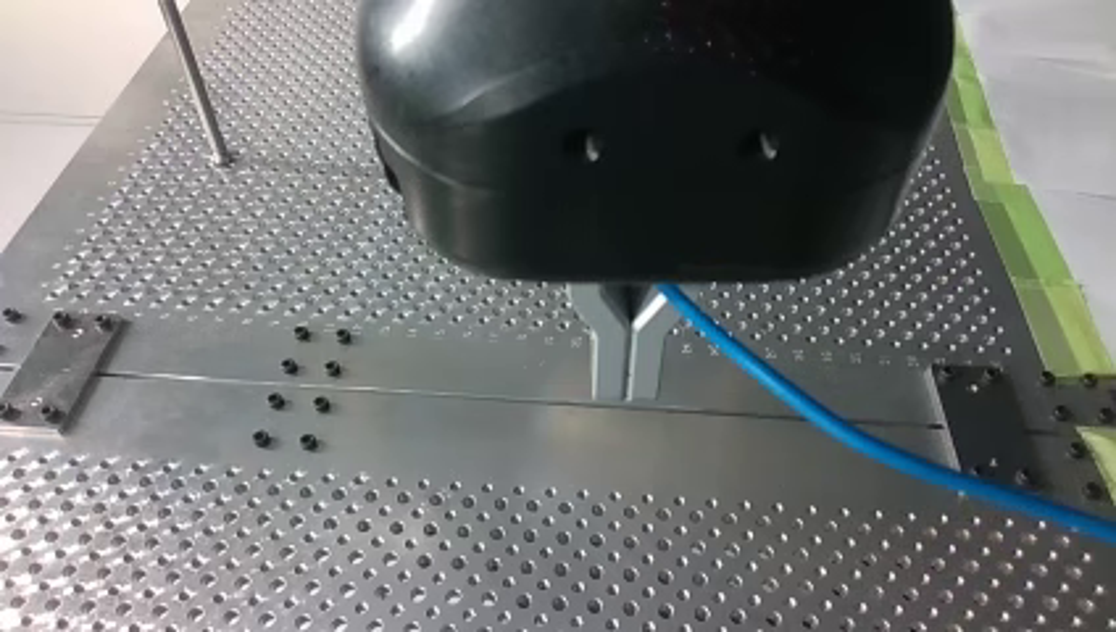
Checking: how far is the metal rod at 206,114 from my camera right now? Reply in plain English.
The metal rod at 206,114 has a depth from the camera of 26.3 in.

